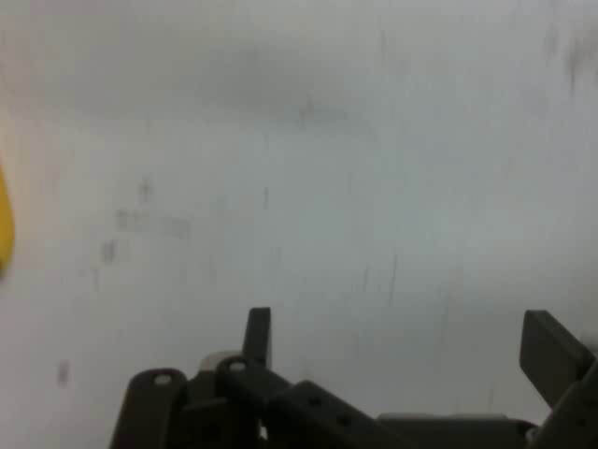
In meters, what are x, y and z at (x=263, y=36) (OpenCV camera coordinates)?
(-0.023, -0.120, 0.365)

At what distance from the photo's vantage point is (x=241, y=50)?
362mm

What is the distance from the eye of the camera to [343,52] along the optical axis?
0.375 meters

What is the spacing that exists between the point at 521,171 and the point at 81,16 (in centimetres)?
30.6

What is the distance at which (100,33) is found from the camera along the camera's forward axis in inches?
13.68

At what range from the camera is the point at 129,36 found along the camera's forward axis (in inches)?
13.79

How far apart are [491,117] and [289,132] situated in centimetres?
14.4

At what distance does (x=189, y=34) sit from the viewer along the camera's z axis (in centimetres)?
35.7

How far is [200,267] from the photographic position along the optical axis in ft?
1.170

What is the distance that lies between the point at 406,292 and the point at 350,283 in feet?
0.131

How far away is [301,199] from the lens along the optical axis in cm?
36.9

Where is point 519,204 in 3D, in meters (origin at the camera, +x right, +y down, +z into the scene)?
(0.154, -0.014, 0.399)

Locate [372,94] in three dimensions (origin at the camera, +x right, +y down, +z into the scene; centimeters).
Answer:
(4.9, -8.6, 37.9)

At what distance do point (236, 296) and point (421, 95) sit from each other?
18.4 cm

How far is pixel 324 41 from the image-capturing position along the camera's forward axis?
1.225ft

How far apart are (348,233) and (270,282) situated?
6.2 cm

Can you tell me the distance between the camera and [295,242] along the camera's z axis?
0.369 metres

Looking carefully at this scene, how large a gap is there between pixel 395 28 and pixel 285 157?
0.116m
